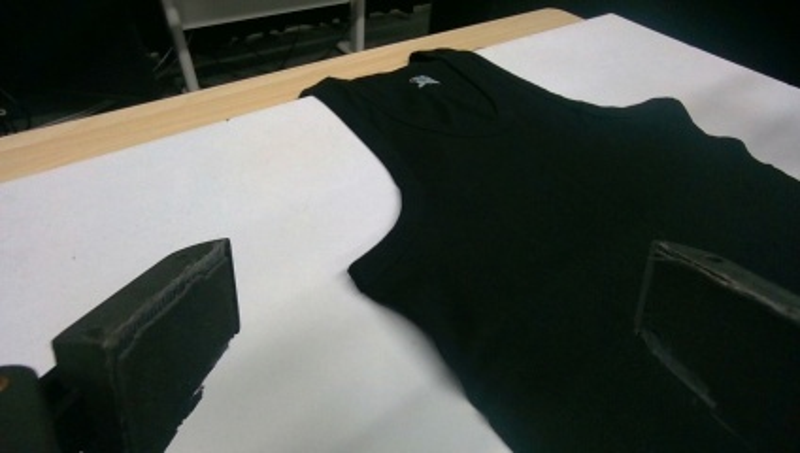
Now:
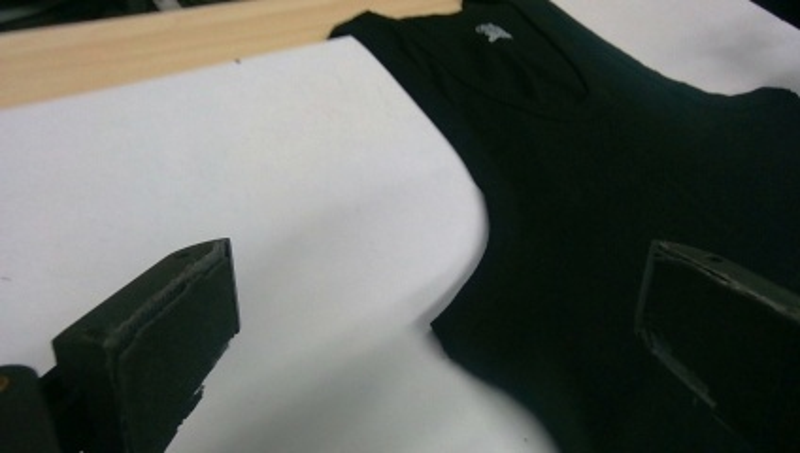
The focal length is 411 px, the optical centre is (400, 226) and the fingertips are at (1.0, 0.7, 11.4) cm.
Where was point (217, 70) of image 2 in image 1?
[213, 127]
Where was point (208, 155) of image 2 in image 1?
[203, 181]
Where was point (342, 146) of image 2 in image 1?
[298, 168]
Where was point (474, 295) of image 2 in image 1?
[382, 252]
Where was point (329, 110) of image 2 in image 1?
[291, 146]
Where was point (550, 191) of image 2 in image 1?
[452, 184]
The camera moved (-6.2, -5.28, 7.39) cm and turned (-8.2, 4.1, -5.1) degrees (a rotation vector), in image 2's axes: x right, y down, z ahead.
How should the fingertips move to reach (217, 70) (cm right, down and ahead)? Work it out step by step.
Match in image 1: (213, 127)
Lens distortion: small
Corrected for the turn = (213, 127) rotated by (8.2, -4.1, 5.1) degrees = (179, 38)
Parallax in x = 179 - 217 = -38 px
Pixels from centre = 179 - 400 = -221 px
Depth = (focal length × move right - pixels from centre × move ahead) / parallax = (411 × (-6.2) - (-221) × 7.39) / (-38) = (-2548.2 - (-1633.19)) / (-38) = -915.01 / (-38) = 24.1 cm
Right of the camera = (x - centre x) × depth / focal length = (217 - 400) × 24.1 / 411 = -10.7 cm
Down from the camera = (y - centre y) × depth / focal length = (70 - 226) × 24.1 / 411 = -9.1 cm
Offset = (right, down, depth) - fingertips = (-10.7, -9.1, 24.1) - (1.0, 0.7, 11.4) = (-11.7, -9.8, 12.7) cm
Is that point where the fingertips would close? no
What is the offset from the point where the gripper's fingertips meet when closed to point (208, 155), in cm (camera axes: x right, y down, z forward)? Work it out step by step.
Match in image 1: (203, 181)
Lens distortion: small
Corrected for the turn = (203, 181) rotated by (8.2, -4.1, 5.1) degrees = (167, 97)
Parallax in y = 97 - 155 = -58 px
Pixels from centre = 97 - 226 = -129 px
Depth = (focal length × move down - pixels from centre × move ahead) / parallax = (411 × (-5.28) - (-129) × 7.39) / (-58) = (-2170.08 - (-953.31)) / (-58) = -1216.77 / (-58) = 21.0 cm
Right of the camera = (x - centre x) × depth / focal length = (208 - 400) × 21.0 / 411 = -9.8 cm
Down from the camera = (y - centre y) × depth / focal length = (155 - 226) × 21.0 / 411 = -3.6 cm
Offset = (right, down, depth) - fingertips = (-9.8, -3.6, 21.0) - (1.0, 0.7, 11.4) = (-10.8, -4.3, 9.6) cm
Is that point where the fingertips would close? no
